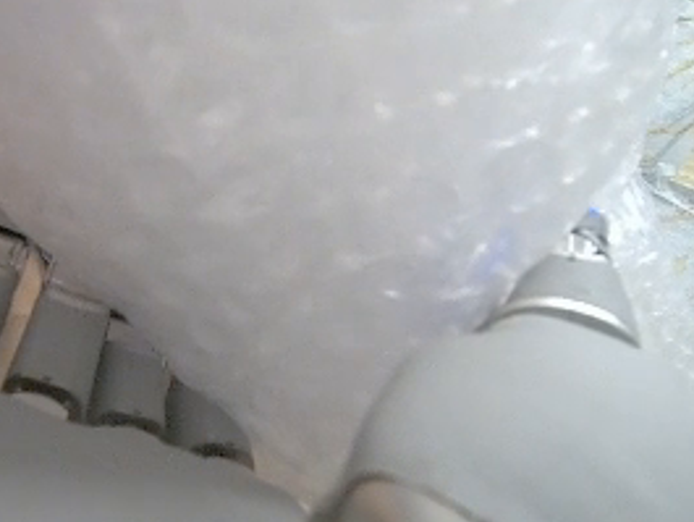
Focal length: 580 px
<question>Give me the range from the camera to pixel <53, 337>. Give it in cm. Number only.</question>
<answer>8.9</answer>
<question>Judging from the image, how far is pixel <37, 386> from pixel <100, 413>? Give it in cm. Number only.</question>
<answer>1.2</answer>
<question>how far apart pixel <82, 371> and pixel <53, 337>
Give it in cm. Number only.</question>
<answer>0.8</answer>
<question>If I'm looking through this camera, how far away is pixel <100, 413>? Give it in cm. Number only.</question>
<answer>9.0</answer>
